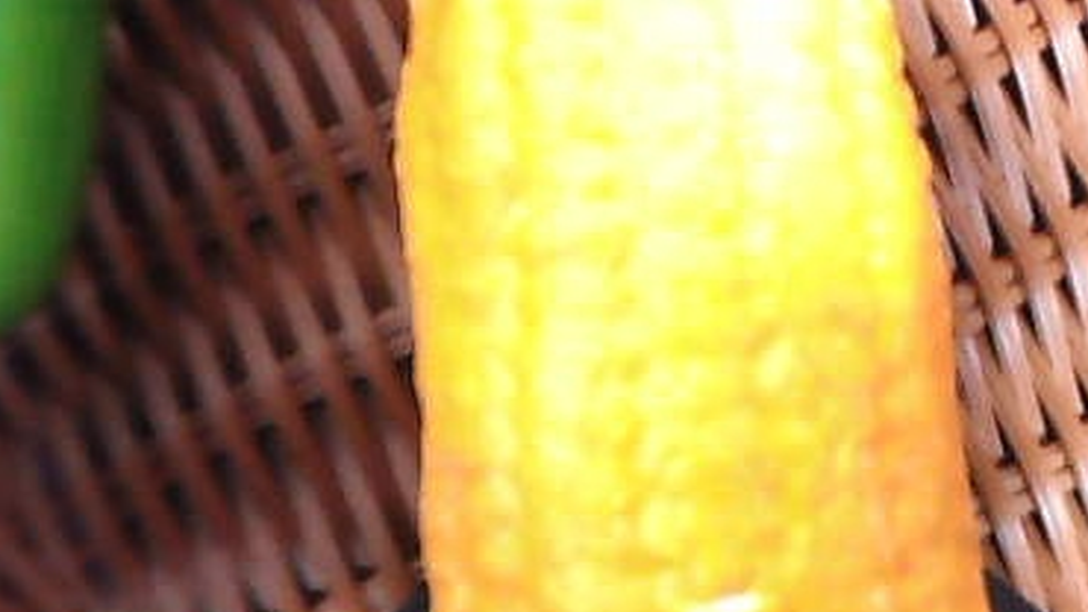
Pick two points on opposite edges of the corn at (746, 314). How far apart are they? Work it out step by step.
Physical span: about 3.8 cm
Edge pixels: (416, 338), (947, 301)
Span in the image = sqrt((947 - 416)^2 + (338 - 301)^2) = 532 px
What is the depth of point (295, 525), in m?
0.15
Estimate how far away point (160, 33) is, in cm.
14.2
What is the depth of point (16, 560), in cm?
14.1
